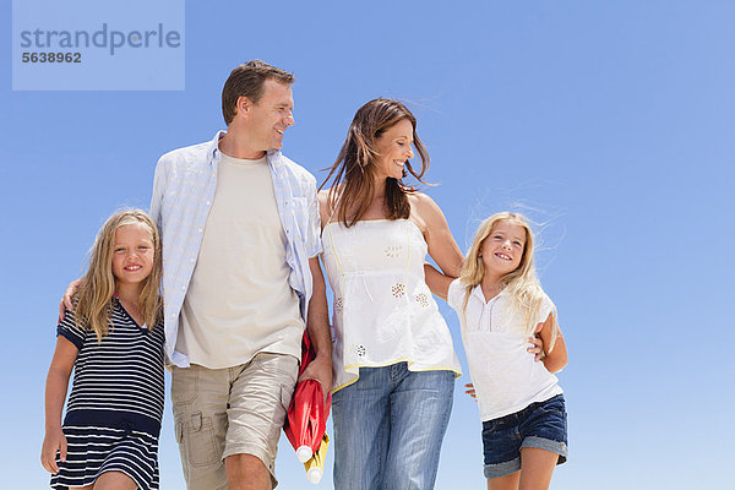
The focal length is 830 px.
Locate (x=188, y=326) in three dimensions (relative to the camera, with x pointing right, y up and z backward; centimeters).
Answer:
(-106, -48, -491)

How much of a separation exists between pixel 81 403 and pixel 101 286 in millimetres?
691

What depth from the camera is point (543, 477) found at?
4.77 metres

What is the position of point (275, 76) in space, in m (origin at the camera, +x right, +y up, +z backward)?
(-0.58, 1.06, -5.27)

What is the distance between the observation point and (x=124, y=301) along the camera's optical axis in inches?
198

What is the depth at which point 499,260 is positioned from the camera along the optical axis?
5.33 meters

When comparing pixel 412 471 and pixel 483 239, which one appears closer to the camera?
pixel 412 471

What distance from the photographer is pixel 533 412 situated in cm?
493

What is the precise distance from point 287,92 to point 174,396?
6.55 feet

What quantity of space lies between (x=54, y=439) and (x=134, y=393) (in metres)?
0.47

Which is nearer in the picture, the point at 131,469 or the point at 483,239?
the point at 131,469

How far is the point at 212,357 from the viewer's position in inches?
189

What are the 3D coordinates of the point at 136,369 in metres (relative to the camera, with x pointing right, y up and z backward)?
(-1.33, -0.71, -4.79)

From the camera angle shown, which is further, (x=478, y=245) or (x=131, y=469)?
(x=478, y=245)

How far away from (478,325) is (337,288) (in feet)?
3.00

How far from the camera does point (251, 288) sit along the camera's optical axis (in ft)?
16.0

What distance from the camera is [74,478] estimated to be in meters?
4.55

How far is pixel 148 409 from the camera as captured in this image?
15.6ft

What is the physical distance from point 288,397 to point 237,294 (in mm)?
663

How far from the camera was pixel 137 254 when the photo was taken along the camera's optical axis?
497 centimetres

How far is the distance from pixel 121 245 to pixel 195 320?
2.09ft
